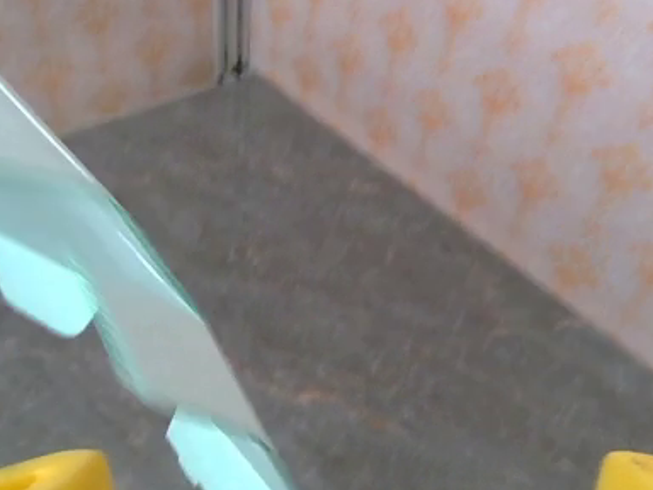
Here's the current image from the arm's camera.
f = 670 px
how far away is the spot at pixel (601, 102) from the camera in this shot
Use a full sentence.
The camera is separated from the spot at pixel (601, 102) by 567 mm.
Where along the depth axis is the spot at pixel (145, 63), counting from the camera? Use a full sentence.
The distance from the camera to the spot at pixel (145, 63) is 904 mm.
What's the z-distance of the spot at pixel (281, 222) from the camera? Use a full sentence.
Measured from the camera, the spot at pixel (281, 222) is 723 mm away.
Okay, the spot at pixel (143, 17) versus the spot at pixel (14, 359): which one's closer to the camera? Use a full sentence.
When the spot at pixel (143, 17) and the spot at pixel (14, 359) are compared by distance to the camera, the closer is the spot at pixel (14, 359).
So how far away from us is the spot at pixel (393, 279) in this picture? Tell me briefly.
The spot at pixel (393, 279) sits 677 mm from the camera.
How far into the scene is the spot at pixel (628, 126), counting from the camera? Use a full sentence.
From the viewpoint of this photo, the spot at pixel (628, 126) is 555 mm away.
